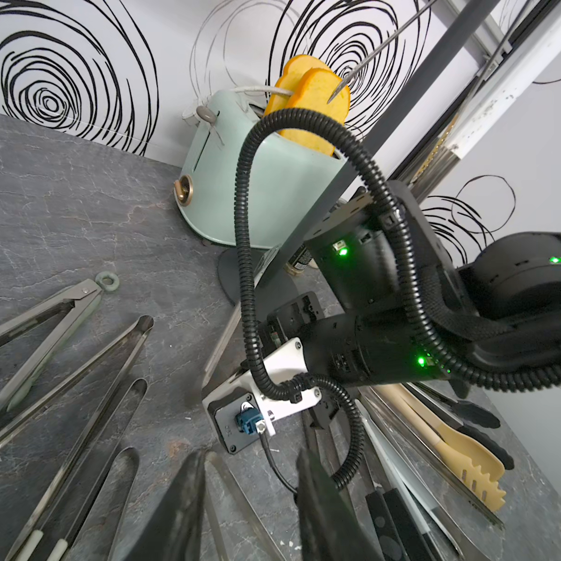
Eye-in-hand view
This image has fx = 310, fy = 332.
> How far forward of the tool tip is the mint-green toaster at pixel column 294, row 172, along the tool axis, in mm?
361 millimeters
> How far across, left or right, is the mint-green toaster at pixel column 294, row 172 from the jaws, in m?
Right by 0.059 meters
